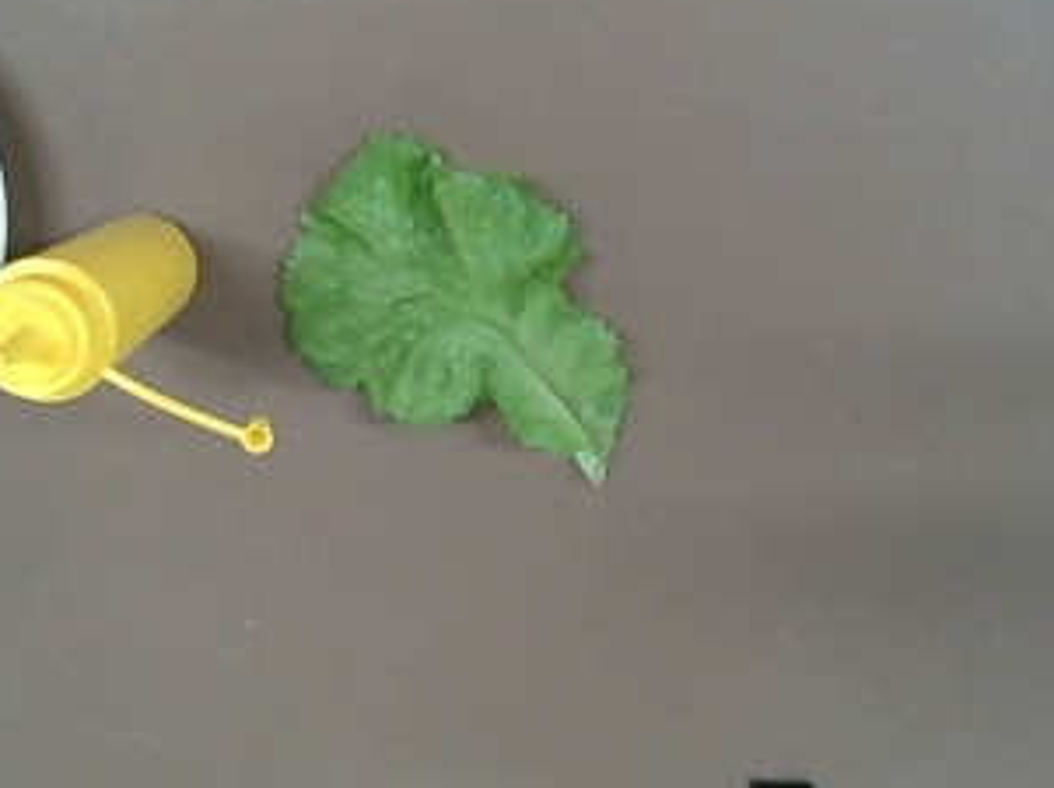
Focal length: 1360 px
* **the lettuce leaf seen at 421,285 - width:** 142 millimetres.
